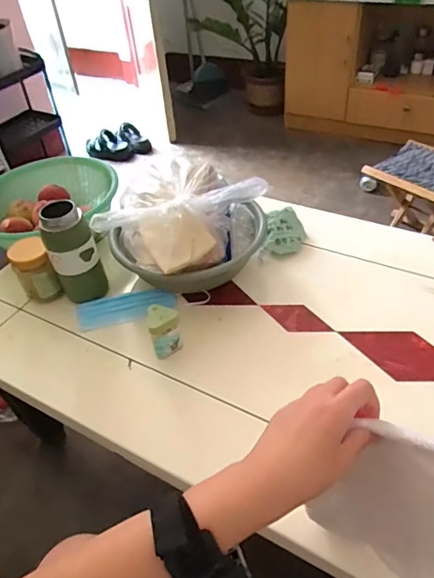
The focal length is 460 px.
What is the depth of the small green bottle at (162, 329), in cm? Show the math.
Edges: (157, 305), (165, 359)
Actual size: about 8.6 cm
Size in the image = sqrt((165 - 157)^2 + (359 - 305)^2) = 55 px
Depth = focal length * actual size / size in the image = 460 * 8.6 / 55 = 71.9 cm
